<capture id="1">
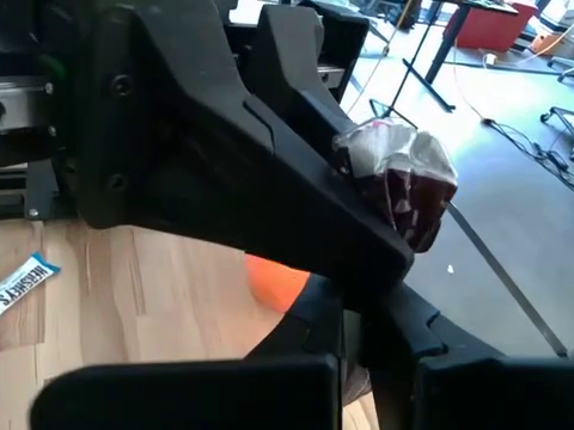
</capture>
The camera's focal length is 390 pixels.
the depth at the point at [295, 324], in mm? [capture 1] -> 71
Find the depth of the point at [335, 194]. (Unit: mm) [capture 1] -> 86
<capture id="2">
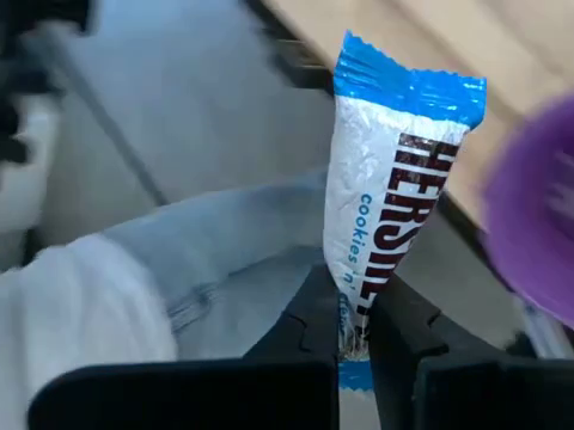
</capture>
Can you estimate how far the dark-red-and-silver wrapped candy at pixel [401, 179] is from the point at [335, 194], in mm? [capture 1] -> 15
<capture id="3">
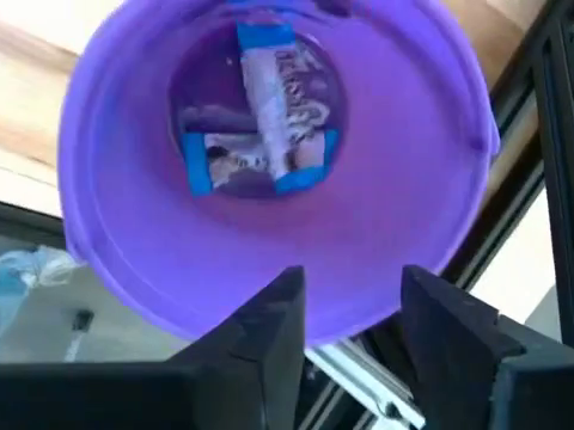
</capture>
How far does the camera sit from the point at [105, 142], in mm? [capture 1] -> 89
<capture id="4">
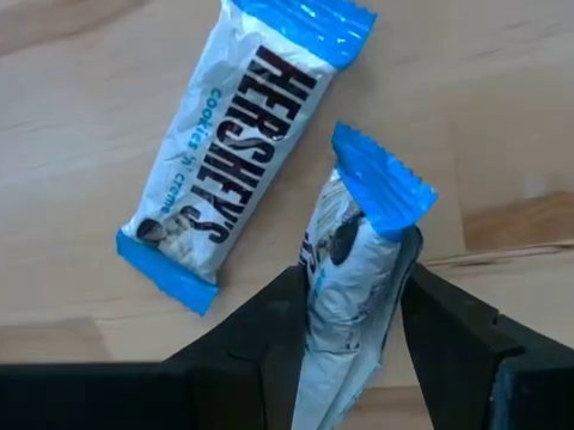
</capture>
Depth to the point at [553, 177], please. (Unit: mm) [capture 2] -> 295
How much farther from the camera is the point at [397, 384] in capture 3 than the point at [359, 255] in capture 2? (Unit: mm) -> 156
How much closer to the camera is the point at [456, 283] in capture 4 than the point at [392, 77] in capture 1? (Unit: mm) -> 3034
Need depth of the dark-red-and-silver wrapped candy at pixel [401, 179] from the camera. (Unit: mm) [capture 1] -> 84
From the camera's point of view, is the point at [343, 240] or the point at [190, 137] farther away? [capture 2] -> point at [190, 137]
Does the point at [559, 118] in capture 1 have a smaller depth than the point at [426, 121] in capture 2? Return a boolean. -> false
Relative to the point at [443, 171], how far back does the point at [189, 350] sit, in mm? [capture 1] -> 368
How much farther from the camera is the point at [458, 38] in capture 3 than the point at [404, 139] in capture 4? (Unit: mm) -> 27
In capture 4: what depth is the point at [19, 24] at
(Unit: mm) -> 107
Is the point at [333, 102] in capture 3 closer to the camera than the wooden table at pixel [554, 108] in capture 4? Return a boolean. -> false
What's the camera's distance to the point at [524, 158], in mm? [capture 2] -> 240
